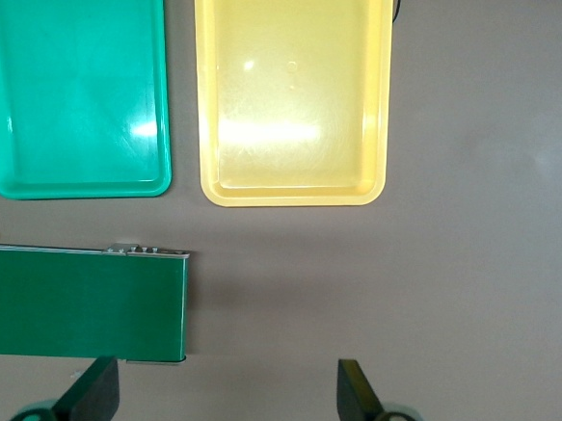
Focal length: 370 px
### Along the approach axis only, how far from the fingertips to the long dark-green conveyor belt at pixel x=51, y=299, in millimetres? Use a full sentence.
The approach depth from the fingertips to the long dark-green conveyor belt at pixel x=51, y=299 is about 335 millimetres.

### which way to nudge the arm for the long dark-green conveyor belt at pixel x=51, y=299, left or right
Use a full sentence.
To line up with the long dark-green conveyor belt at pixel x=51, y=299, the gripper must shift left.

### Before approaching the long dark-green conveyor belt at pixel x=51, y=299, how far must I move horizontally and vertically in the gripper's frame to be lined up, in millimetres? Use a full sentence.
The in-plane displacement from the gripper axis to the long dark-green conveyor belt at pixel x=51, y=299 amounts to 263 millimetres left and 69 millimetres down.

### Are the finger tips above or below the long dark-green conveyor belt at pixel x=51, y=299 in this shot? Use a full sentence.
In the shot, the finger tips are below the long dark-green conveyor belt at pixel x=51, y=299.

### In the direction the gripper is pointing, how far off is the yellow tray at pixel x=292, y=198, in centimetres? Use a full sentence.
To be level with the yellow tray at pixel x=292, y=198, the gripper must still advance 38.1 centimetres.

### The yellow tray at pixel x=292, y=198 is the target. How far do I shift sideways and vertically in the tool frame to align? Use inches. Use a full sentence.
The in-plane displacement from the gripper axis to the yellow tray at pixel x=292, y=198 amounts to 2.6 inches right and 2.5 inches up.

